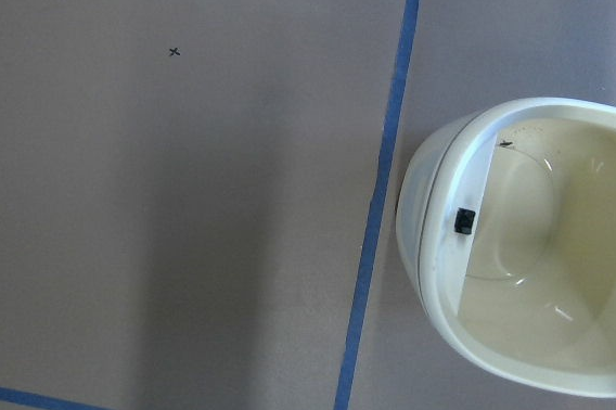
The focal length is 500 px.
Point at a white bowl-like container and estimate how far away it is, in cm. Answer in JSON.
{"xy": [540, 293], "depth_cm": 34.8}
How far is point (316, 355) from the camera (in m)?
0.37
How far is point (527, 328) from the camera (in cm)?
31.8
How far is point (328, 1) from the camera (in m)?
0.36
